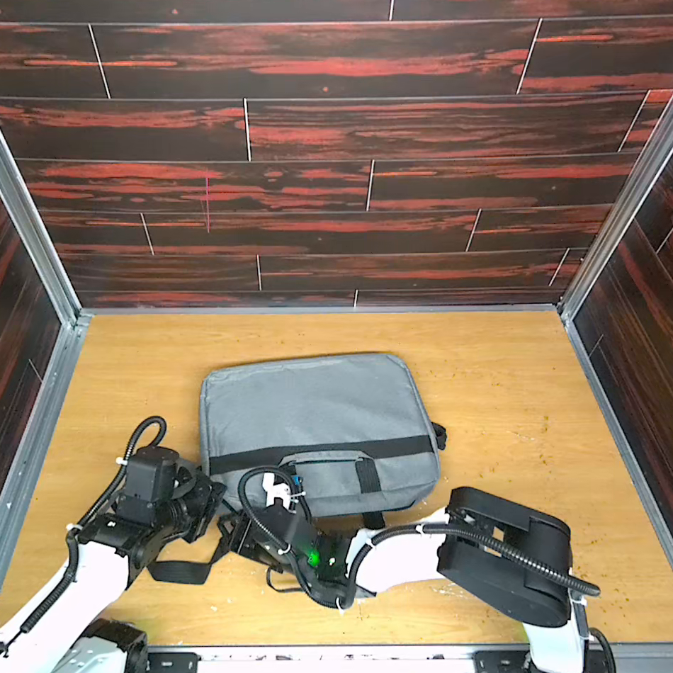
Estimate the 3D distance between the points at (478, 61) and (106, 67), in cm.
59.0
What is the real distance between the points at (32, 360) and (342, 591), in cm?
81.8
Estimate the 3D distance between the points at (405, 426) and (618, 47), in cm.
69.5
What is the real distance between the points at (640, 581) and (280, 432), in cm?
63.7
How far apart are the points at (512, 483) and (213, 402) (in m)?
0.573
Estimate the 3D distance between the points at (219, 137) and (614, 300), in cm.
86.1
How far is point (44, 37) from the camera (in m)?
0.796
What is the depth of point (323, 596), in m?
0.666
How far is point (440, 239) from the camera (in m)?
1.092
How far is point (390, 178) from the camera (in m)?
0.976
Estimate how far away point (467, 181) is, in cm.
98.1
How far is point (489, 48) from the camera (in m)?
0.804
